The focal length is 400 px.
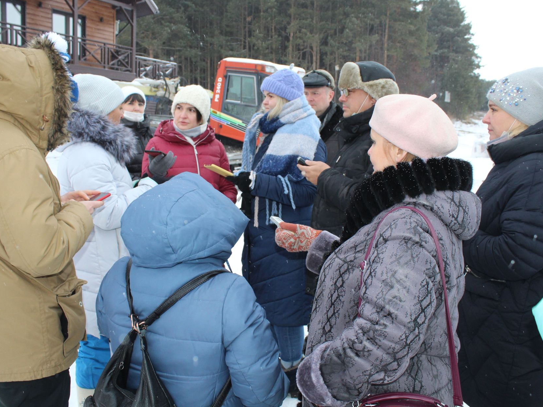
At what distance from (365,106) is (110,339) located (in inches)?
75.5

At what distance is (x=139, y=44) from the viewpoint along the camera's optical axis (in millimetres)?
28282

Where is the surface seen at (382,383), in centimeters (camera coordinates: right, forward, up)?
(31, 115, -51)

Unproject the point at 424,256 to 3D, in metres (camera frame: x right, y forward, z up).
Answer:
(0.41, 1.10, -0.14)

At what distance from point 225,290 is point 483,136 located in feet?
100

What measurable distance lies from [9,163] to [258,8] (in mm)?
33763

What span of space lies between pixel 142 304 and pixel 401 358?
0.85 m

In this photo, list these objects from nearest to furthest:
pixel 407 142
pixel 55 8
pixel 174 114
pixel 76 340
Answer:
1. pixel 407 142
2. pixel 76 340
3. pixel 174 114
4. pixel 55 8

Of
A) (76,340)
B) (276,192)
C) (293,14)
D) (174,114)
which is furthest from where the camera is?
(293,14)

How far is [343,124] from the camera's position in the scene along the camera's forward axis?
2.55 m

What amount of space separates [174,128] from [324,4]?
2893 cm

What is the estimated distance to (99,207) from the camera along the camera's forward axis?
6.48 ft

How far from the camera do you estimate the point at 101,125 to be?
206 cm

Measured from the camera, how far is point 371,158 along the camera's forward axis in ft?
4.79

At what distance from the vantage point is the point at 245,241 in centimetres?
263

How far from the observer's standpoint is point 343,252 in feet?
4.33

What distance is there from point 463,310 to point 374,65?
151cm

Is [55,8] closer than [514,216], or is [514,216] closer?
[514,216]

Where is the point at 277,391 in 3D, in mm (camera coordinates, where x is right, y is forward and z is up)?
(21, 1500, -697)

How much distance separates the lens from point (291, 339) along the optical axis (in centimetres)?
261

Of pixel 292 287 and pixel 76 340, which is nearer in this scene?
pixel 76 340

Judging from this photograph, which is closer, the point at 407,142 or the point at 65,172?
the point at 407,142

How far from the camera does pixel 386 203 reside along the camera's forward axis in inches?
49.3
